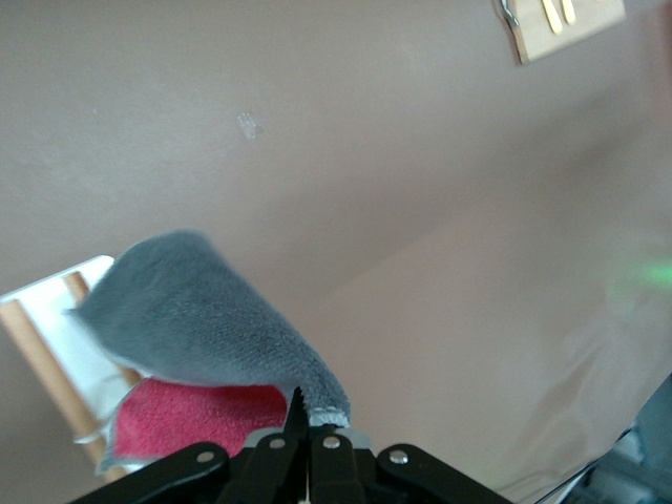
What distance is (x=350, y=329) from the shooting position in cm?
57.4

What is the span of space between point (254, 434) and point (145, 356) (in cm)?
8.1

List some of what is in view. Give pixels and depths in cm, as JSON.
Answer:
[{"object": "cloth", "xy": [189, 316], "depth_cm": 16.8}, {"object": "white tray", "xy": [41, 306], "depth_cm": 39.9}]

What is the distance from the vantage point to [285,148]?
511 millimetres

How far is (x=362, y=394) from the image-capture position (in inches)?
23.30

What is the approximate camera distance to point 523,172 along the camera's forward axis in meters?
0.727

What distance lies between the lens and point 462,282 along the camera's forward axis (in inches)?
26.52

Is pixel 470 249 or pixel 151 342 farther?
pixel 470 249

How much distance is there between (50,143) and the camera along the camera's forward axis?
39.6 cm

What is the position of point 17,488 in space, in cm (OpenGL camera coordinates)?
(-31.7, -22.9, -40.0)

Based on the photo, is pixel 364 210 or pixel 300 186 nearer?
pixel 300 186

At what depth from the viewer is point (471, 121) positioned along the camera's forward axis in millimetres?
660

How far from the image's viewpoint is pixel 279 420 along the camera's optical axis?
0.160 meters

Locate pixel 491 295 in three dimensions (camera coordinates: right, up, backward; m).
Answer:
(0.267, -0.068, -0.709)

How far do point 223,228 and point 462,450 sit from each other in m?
0.554

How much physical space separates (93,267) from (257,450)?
38.4 centimetres

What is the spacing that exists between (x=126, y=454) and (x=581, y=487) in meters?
1.037

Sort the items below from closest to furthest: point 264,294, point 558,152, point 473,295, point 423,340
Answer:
point 264,294, point 423,340, point 473,295, point 558,152
